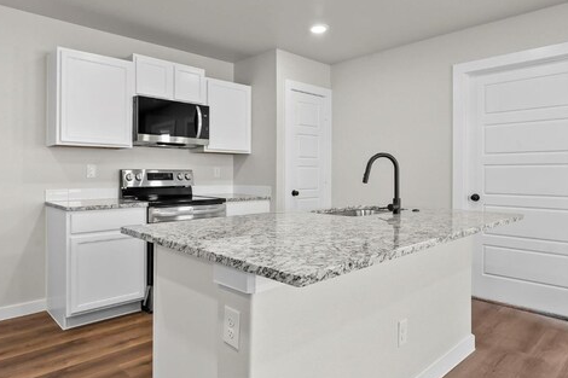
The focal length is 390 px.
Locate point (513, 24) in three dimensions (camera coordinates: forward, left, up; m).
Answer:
(3.33, -1.87, 1.35)

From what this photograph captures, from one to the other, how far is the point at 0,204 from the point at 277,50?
9.35 feet

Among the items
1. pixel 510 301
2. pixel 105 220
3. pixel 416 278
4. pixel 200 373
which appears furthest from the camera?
pixel 510 301

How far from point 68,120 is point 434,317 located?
111 inches

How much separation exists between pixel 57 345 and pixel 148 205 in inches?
44.3

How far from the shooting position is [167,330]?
160cm

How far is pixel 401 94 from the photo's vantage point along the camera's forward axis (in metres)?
4.07

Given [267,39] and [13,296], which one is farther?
[267,39]

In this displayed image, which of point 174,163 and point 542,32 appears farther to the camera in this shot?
point 174,163

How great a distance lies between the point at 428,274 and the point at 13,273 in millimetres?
2964

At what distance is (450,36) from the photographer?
3689mm

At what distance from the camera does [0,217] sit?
2848 mm

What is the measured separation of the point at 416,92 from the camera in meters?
3.96

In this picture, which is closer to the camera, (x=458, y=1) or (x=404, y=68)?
(x=458, y=1)

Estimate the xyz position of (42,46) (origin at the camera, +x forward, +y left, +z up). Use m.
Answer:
(3.03, 1.97, 1.17)

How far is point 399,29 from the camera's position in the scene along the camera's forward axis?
3554 mm

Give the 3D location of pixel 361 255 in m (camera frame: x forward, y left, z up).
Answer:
(1.10, -0.21, -0.18)

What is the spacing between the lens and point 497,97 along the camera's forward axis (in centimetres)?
351

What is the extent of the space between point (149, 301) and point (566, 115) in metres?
3.58

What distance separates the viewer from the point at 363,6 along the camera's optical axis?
9.99ft

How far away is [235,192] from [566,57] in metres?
3.21

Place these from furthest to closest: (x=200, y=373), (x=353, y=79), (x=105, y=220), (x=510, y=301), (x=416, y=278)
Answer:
(x=353, y=79) → (x=510, y=301) → (x=105, y=220) → (x=416, y=278) → (x=200, y=373)

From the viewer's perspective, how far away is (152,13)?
119 inches
